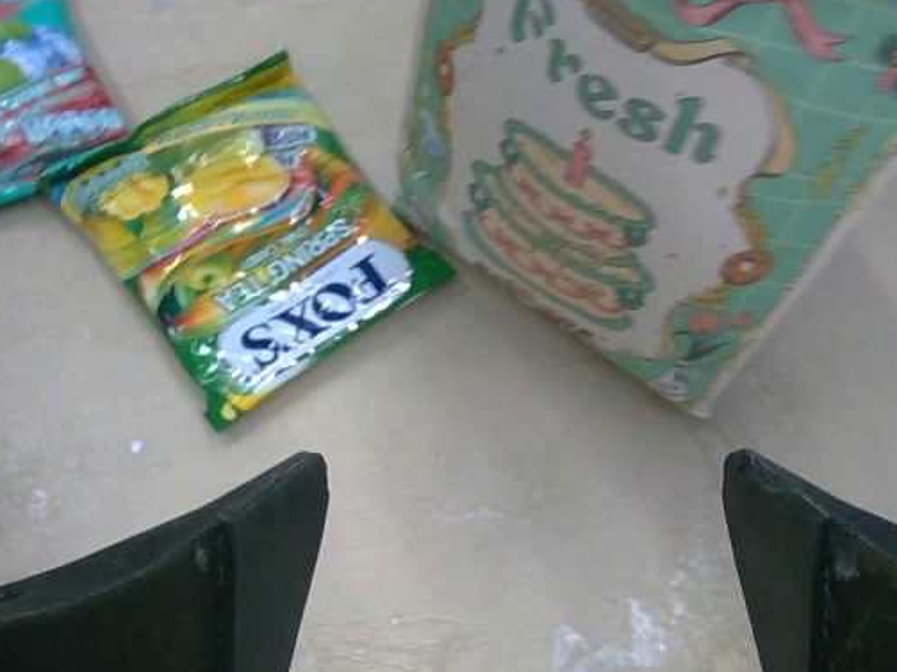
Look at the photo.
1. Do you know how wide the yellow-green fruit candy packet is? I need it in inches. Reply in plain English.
The estimated width of the yellow-green fruit candy packet is 4.8 inches.
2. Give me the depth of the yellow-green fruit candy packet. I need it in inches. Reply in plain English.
Relative to the camera, the yellow-green fruit candy packet sits at a depth of 13.2 inches.
